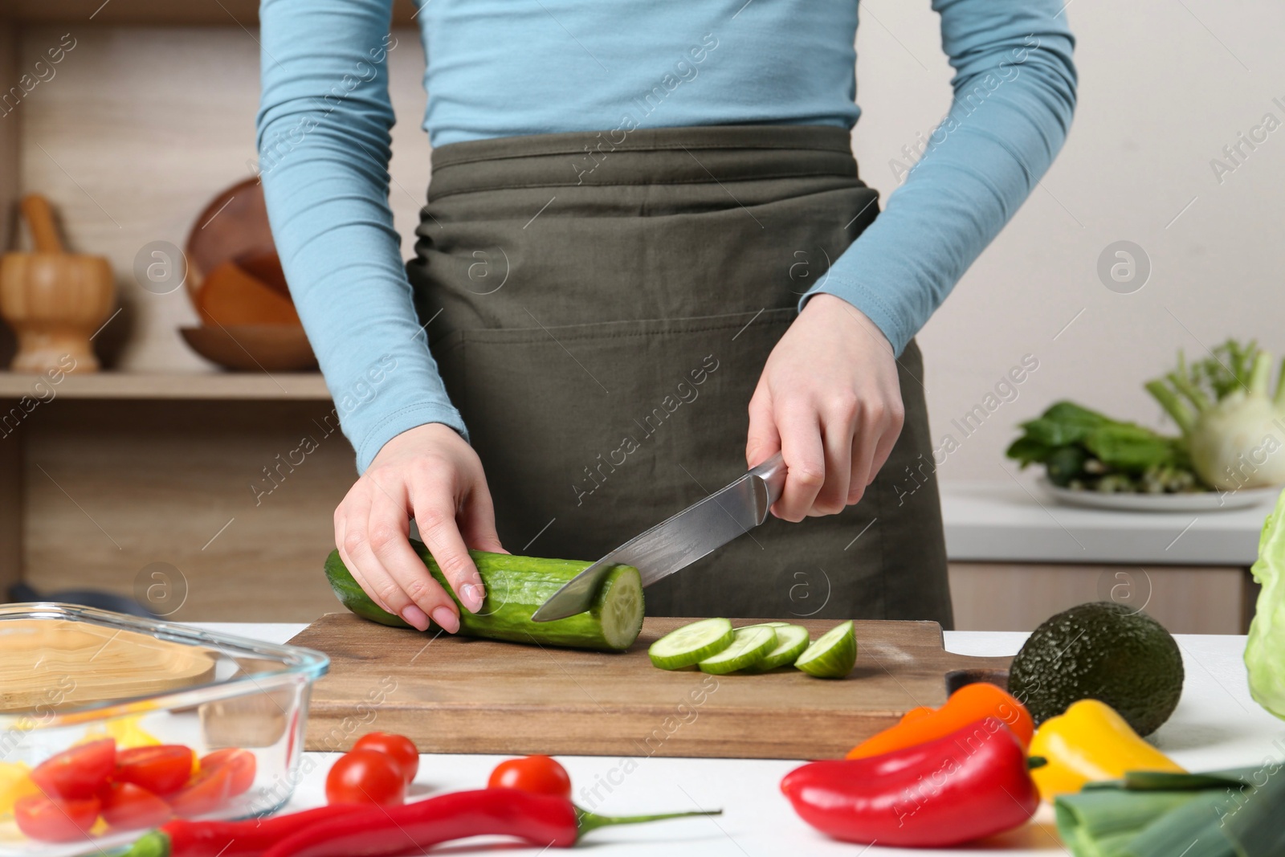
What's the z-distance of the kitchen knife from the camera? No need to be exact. 107 cm
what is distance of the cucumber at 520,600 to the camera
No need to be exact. 107 cm
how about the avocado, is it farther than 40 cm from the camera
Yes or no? yes
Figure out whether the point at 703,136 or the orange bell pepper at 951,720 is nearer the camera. the orange bell pepper at 951,720
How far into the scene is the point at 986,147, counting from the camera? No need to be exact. 117 cm
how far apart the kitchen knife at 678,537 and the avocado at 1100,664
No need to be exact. 28 cm
